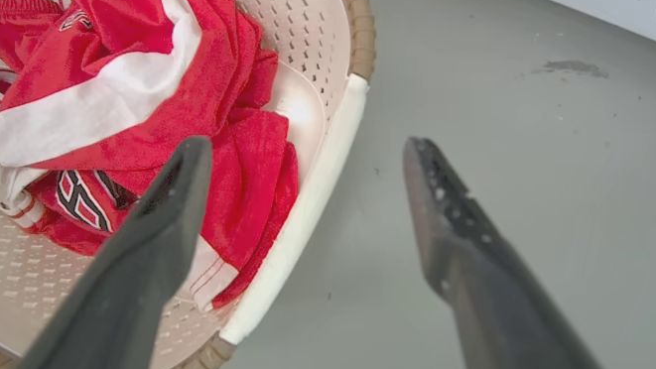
What's the camera's distance to the surface at 623,75 in metres?
Answer:
~0.363m
What's the camera's distance to the surface at 49,178 in metres?
Answer:
~0.334m
What's the camera's distance to the surface at 401,269 in metres?
Answer:
~0.349m
What's the camera's distance to the surface at 189,51 in metres?
Answer:
~0.283m
What's the camera's distance to the surface at 138,348 in metres?
Answer:
~0.079m
What's the camera's distance to the surface at 217,287 in metres?
Answer:
~0.300m
